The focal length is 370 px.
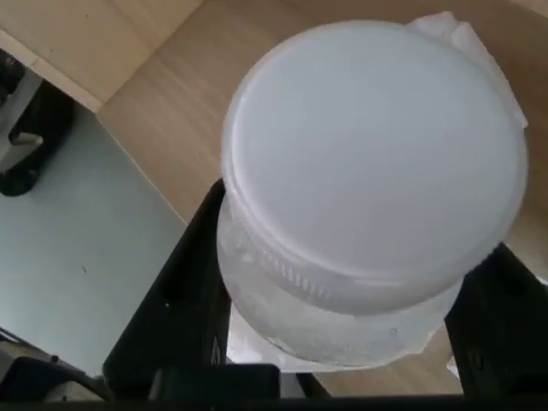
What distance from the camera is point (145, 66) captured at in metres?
0.615

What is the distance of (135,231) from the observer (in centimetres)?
140.9

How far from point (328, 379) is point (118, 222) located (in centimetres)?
124.0

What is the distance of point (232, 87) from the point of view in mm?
543

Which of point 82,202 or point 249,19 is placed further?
point 82,202

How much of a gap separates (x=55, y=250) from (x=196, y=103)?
4.135ft

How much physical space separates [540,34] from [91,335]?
1500 millimetres

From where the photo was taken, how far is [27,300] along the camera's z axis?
1.503 meters

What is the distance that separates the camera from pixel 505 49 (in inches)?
17.04

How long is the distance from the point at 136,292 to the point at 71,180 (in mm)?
587

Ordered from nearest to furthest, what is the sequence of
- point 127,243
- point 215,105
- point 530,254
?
1. point 530,254
2. point 215,105
3. point 127,243

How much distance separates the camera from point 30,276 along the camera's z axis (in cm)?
152.8

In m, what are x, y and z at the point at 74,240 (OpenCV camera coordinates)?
(-0.772, 0.135, 1.495)

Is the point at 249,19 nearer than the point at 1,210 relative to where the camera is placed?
Yes

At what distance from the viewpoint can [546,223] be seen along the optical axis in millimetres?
369

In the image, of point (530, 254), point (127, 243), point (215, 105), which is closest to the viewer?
point (530, 254)

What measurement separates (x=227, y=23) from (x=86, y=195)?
1.192 meters

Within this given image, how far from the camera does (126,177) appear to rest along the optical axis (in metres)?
1.485

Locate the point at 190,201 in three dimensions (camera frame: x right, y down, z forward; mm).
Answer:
(-111, -6, 509)

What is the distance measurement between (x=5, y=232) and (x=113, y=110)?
1.377 metres

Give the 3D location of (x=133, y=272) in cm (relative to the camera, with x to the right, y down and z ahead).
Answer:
(-50.2, 23.9, 136.9)

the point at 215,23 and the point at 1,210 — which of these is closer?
the point at 215,23

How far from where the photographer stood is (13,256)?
1.589m
